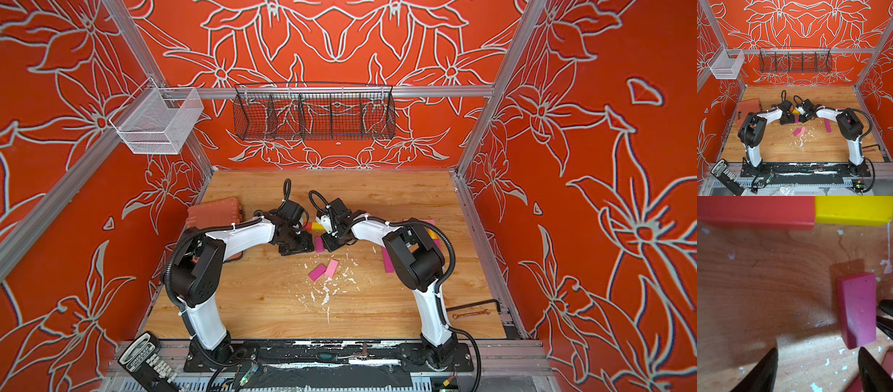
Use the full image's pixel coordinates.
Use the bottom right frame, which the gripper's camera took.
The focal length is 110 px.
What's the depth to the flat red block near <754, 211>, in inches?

2.5 in from the camera.

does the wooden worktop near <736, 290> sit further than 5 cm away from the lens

yes

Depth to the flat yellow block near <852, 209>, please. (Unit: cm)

Maybe 6.3 cm.

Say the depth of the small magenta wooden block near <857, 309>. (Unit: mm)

About 78 mm from the camera.

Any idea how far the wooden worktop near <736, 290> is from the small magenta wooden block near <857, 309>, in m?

About 0.090 m apart.

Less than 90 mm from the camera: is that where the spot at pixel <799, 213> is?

yes

